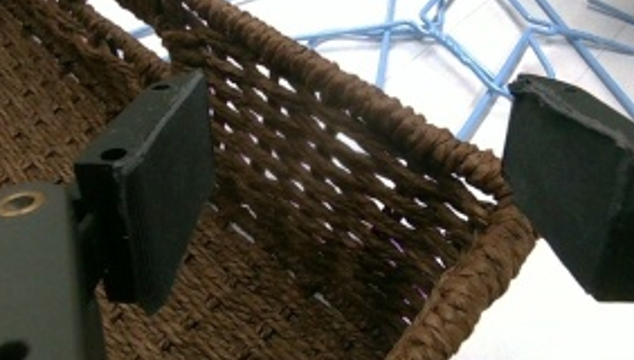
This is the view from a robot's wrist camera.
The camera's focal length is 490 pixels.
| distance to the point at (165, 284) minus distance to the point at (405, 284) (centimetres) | -7.9 |
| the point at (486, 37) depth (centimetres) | 34.3 |
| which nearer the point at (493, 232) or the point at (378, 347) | point at (493, 232) |
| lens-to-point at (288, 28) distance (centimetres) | 33.7 |
